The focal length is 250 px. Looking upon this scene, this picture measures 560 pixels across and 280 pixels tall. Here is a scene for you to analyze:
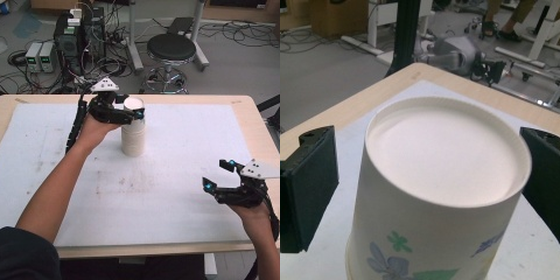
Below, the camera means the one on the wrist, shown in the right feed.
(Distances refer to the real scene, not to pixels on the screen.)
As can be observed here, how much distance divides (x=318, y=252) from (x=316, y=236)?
1.7 cm

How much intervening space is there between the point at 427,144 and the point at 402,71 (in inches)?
19.87

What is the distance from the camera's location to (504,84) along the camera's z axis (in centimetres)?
200.9

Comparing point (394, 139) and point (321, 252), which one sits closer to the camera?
point (394, 139)

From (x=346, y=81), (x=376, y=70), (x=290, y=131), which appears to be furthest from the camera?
(x=376, y=70)

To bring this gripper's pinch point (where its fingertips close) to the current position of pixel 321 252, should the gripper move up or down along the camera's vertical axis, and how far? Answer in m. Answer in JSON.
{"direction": "down", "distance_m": 0.098}

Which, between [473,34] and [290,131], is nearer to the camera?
[290,131]

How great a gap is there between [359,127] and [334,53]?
1854 mm

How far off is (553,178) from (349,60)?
2037mm

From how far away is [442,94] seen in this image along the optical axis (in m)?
0.486

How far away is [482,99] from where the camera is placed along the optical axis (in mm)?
520

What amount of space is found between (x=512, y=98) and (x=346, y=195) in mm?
418

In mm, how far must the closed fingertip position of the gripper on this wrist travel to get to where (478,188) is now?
33

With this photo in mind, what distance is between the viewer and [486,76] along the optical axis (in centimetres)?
183.8

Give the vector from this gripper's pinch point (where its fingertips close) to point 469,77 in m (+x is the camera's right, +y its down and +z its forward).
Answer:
(0.361, -0.469, 1.783)

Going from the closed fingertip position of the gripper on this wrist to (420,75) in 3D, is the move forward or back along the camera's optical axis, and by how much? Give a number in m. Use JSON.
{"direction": "forward", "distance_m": 0.459}

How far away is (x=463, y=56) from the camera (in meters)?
1.786

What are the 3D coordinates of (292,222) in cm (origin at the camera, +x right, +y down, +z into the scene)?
(-3.6, 2.3, 6.9)

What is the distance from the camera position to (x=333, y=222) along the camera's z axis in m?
0.253

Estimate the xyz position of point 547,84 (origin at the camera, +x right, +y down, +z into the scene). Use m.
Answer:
(1.038, -0.453, 2.124)

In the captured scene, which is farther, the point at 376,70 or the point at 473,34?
the point at 473,34

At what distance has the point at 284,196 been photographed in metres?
0.067

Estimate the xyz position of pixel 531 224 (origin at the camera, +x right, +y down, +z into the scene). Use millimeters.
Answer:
(125, 95, 293)

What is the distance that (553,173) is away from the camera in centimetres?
8.9

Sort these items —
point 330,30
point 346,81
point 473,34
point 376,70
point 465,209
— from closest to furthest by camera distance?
point 465,209 → point 346,81 → point 376,70 → point 330,30 → point 473,34

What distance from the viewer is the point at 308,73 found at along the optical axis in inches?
66.34

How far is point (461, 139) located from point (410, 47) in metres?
1.243
